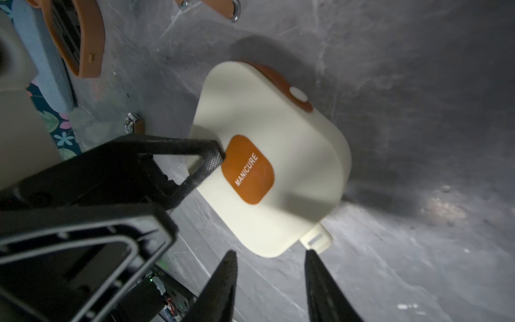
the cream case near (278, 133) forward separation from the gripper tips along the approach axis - 1.4 inches.
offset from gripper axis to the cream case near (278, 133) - Right: 0.3 inches and up: 2.1 inches.
